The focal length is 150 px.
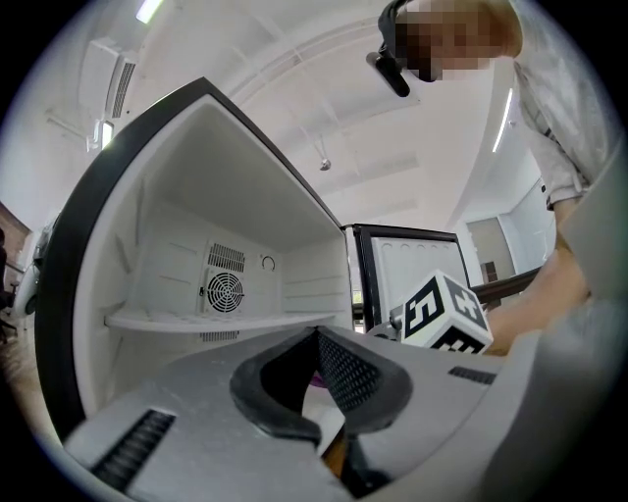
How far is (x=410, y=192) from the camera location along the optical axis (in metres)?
3.026

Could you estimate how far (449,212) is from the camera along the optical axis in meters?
3.141

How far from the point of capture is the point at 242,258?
33.4 cm

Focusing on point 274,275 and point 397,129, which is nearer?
point 274,275

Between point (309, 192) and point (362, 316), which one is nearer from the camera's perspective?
point (309, 192)

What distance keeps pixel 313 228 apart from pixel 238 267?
0.194 meters

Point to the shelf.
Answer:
(195, 319)

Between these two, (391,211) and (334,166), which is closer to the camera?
(334,166)

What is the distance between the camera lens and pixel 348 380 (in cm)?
6.7

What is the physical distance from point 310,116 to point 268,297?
2585 mm

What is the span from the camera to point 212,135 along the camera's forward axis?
12.0cm

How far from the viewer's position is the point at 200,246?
0.251 metres

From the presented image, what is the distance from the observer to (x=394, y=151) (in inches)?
89.11

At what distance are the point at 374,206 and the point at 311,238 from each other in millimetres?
3630

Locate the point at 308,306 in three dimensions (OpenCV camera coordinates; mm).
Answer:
(-13, 142, 362)

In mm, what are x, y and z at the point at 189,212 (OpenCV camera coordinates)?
(-241, -75, 235)

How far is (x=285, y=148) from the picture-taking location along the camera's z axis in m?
2.262

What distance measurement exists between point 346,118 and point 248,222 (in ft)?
8.516
